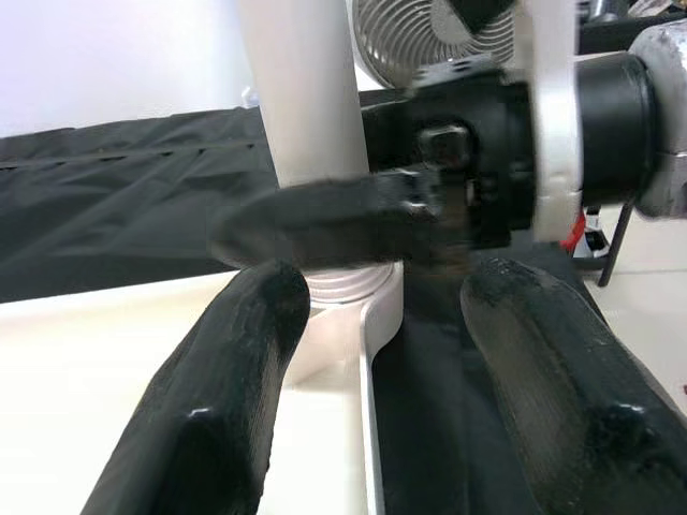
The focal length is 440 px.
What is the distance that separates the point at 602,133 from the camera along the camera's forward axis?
0.121 metres

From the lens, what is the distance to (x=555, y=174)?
121mm

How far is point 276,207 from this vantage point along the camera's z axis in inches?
5.58

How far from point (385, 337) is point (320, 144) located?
0.306ft

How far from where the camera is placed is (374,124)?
162 mm

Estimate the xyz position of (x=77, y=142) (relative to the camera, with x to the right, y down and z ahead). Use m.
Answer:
(-0.305, -0.130, 0.489)

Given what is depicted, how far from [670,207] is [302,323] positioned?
112 mm

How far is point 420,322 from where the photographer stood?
206mm

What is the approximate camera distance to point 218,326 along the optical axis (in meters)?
0.069

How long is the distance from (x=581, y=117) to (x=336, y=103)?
7.5 centimetres

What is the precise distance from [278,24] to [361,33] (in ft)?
1.457

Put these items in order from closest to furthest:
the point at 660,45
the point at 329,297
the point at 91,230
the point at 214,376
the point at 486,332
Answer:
the point at 214,376 → the point at 486,332 → the point at 660,45 → the point at 329,297 → the point at 91,230

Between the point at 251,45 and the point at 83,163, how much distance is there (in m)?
0.378

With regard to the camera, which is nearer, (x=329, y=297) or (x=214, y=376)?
(x=214, y=376)

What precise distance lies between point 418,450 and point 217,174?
29.4 cm

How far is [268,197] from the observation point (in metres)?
0.147

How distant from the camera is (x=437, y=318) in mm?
207

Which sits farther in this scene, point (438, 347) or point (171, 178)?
point (171, 178)

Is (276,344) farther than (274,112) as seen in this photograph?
No

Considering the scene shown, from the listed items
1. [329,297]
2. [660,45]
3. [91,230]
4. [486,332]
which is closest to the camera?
[486,332]

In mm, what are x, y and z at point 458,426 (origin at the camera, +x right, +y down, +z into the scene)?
(42, 64, 162)

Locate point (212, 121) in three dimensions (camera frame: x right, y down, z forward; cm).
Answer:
(-15.4, -15.4, 49.3)

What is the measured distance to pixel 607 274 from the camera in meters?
0.994
